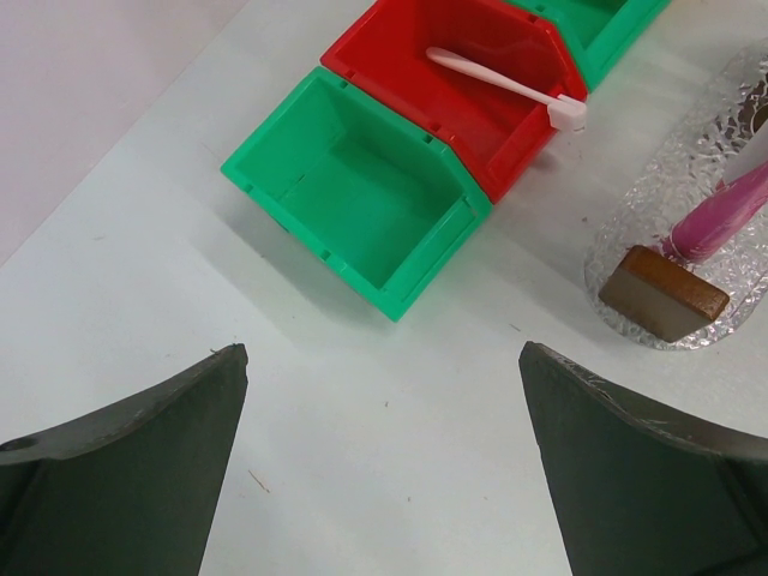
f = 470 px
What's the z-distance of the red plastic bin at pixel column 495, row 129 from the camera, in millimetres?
Somewhere near 417 millimetres.

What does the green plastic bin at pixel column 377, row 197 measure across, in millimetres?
118 millimetres wide.

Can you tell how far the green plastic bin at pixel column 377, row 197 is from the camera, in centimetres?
Estimated at 42.6 centimetres.

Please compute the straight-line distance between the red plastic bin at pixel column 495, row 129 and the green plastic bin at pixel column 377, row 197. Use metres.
Roughly 0.121 metres in a straight line.

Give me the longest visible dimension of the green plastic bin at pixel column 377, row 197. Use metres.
Estimated 0.186 metres.

